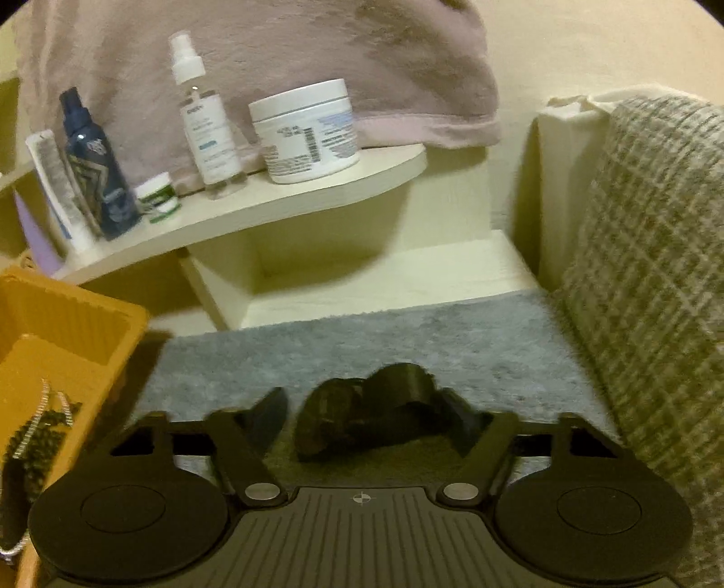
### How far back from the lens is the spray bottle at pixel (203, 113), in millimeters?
178 mm

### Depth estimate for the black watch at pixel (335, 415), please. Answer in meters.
0.149 m

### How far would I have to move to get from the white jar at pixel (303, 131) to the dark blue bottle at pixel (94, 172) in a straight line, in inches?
7.6 in

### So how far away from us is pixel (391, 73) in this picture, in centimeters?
19.3 cm

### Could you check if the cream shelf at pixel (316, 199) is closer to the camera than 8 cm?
no

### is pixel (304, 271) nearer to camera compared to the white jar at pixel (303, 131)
no

